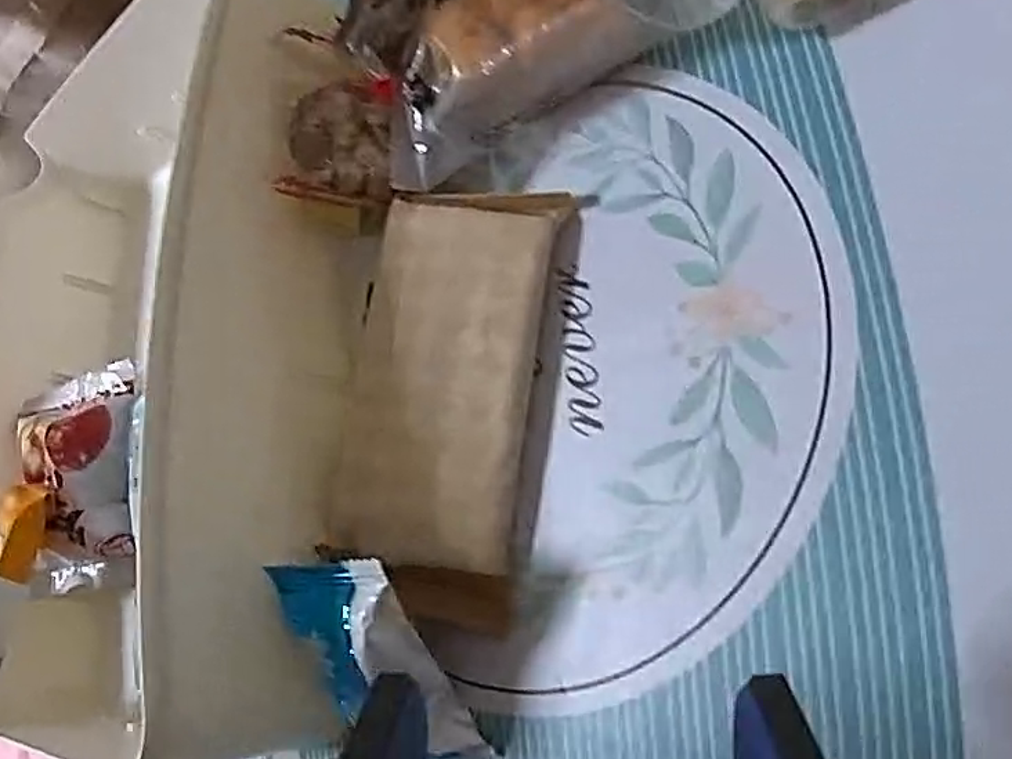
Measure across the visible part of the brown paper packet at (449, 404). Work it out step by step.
Physical size ~ 11.6 cm
Opposite edges: (421, 570), (487, 194)
Apparent size = sqrt((487 - 421)**2 + (570 - 194)**2) = 382 px
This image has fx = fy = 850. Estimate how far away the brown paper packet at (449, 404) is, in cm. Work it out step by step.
Depth = focal length * physical size / apparent size = 850 * 11.6 / 382 = 25.8 cm
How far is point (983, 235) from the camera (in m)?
0.183
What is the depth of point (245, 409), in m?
0.246
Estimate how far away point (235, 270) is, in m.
0.248
